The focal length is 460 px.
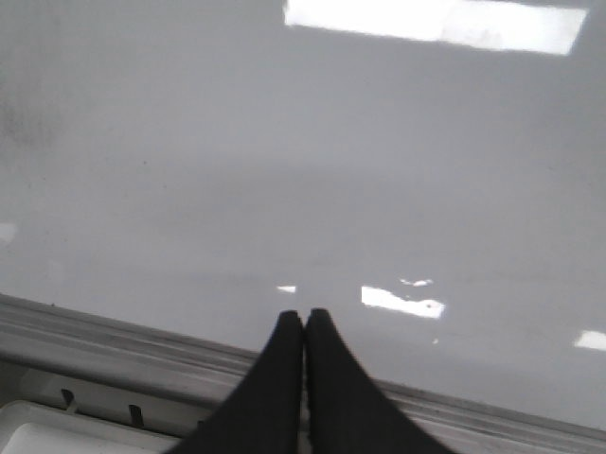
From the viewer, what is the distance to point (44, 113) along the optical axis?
0.545 feet

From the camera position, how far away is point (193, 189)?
16.2 cm

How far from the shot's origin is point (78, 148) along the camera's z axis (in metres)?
0.165

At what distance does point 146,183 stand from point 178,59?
0.046m

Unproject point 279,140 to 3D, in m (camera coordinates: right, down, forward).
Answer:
(-0.009, -0.027, 0.161)

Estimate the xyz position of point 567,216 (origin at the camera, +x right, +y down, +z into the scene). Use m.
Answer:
(0.086, 0.000, 0.154)

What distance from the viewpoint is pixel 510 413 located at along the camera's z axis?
0.149 meters

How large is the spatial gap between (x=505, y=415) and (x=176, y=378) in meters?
0.106

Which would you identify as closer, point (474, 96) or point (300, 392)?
point (300, 392)

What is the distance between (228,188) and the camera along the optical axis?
0.528 ft

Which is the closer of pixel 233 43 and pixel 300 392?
pixel 300 392

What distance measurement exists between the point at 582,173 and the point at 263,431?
0.450 feet

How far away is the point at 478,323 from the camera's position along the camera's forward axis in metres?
0.156

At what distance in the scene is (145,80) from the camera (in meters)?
0.165

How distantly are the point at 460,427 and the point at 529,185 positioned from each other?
81mm

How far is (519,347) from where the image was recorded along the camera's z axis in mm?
155

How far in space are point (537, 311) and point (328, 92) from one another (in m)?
0.102

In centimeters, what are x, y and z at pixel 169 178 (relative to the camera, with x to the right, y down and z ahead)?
(-4.8, -1.4, 16.2)

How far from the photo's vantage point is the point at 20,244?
0.537 ft

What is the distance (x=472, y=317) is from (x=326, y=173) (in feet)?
0.226
